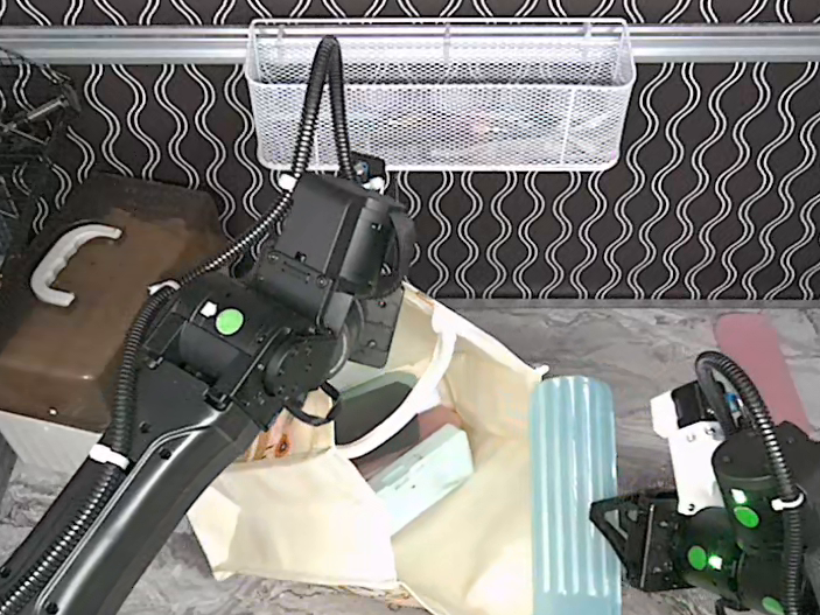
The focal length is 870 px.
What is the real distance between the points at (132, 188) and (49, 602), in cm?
82.1
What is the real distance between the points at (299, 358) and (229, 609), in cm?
54.2
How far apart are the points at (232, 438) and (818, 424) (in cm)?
87.9
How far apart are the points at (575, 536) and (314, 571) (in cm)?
24.7
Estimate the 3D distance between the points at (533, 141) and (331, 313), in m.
0.468
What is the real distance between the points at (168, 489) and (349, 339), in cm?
14.9
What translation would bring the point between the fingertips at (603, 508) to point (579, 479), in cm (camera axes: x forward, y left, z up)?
1.1, 1.8, 2.2
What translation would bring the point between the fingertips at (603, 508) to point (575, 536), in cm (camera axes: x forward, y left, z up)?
0.8, 2.1, -2.4
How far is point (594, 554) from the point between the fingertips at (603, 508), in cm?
3.8
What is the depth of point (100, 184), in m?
1.116
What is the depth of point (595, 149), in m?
0.923
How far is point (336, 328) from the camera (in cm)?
53.6
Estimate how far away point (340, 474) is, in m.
0.692
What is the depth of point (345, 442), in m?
0.831
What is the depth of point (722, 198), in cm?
114.0
